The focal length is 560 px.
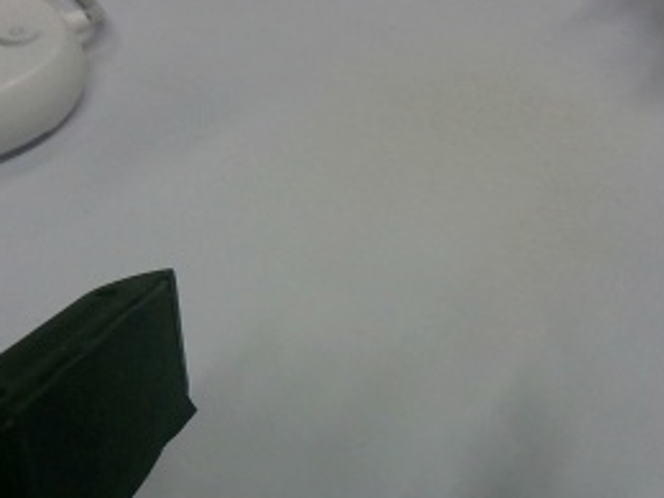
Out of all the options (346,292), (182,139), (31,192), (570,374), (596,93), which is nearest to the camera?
(570,374)

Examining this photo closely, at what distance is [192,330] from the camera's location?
194mm

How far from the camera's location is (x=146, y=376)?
82 millimetres

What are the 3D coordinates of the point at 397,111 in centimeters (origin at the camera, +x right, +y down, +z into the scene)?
(3.4, -7.0, 28.5)

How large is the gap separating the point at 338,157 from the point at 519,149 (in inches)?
3.51

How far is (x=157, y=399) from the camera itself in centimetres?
8.4

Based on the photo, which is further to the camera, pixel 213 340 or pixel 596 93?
pixel 596 93

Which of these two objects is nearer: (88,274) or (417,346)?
(417,346)

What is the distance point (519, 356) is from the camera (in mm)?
186

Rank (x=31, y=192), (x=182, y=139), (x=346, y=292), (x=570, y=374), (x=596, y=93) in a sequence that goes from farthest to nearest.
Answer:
(x=596, y=93) → (x=182, y=139) → (x=31, y=192) → (x=346, y=292) → (x=570, y=374)

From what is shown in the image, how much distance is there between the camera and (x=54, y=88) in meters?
0.256

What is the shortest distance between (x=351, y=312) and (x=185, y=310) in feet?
0.189

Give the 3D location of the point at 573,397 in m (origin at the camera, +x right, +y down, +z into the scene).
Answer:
(0.081, 0.050, 0.175)

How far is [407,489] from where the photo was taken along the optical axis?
15.6cm

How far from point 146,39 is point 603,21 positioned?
0.292 m

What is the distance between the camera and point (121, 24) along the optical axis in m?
0.337

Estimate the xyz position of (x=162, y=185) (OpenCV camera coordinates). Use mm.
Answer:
(-70, -26, 244)

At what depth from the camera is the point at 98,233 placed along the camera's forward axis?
225mm

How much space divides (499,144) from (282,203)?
0.112 metres

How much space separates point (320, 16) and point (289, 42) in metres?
0.037

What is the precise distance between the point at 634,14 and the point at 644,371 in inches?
11.95

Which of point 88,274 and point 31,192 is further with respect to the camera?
point 31,192

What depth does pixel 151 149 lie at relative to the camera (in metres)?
0.261
